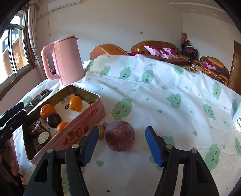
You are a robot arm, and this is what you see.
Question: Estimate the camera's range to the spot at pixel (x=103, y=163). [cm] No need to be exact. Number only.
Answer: 12

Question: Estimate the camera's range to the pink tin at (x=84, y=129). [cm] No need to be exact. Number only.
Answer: 16

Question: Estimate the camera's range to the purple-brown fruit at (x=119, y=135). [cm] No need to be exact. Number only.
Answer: 11

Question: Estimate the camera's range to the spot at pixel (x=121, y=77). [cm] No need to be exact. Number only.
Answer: 35

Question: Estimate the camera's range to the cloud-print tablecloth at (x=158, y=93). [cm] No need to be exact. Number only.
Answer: 26

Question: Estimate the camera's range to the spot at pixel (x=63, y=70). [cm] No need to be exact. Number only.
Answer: 32

